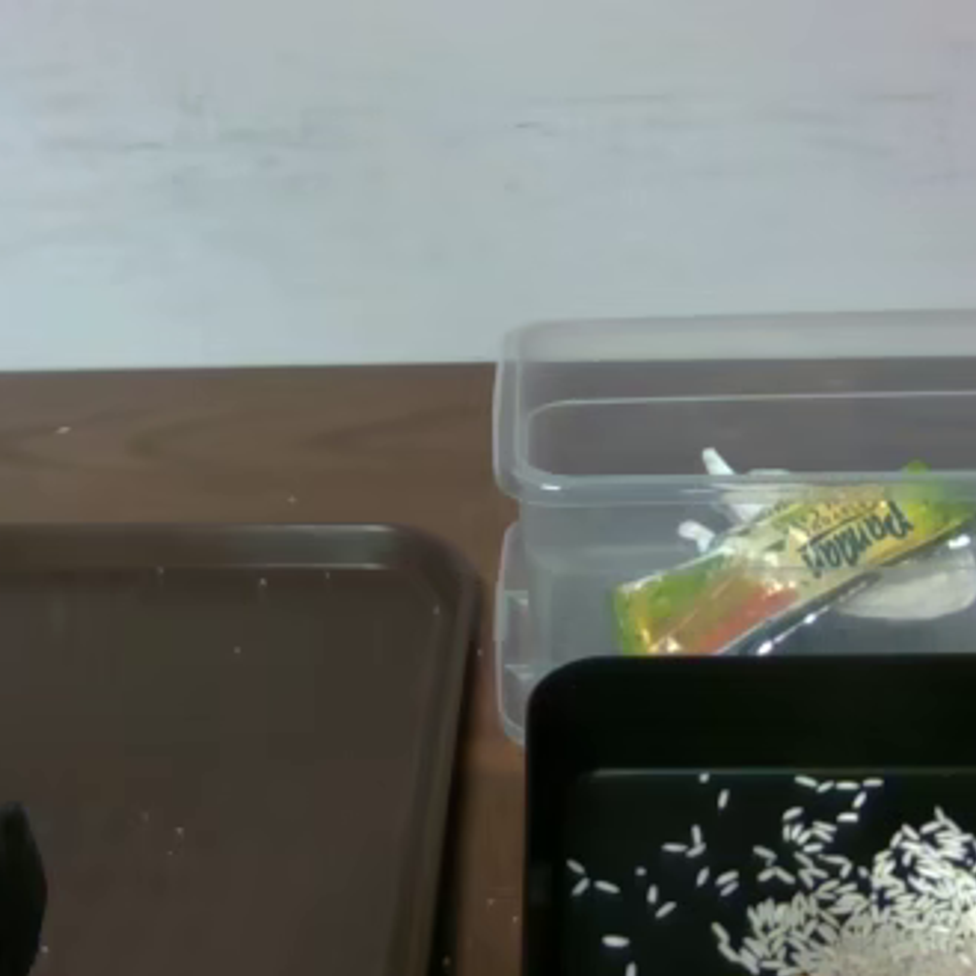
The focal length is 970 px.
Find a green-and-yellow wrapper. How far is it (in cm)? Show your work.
Position in the image: (805, 553)
Endpoints: (620, 645), (936, 487)
Apparent size = sqrt((936 - 620)^2 + (645 - 487)^2) = 353 px
Actual size: about 12.1 cm
Distance from the camera = focal length * actual size / apparent size = 970 * 12.1 / 353 = 33.2 cm
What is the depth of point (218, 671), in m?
0.367
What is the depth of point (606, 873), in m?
0.282
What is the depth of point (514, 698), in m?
0.343
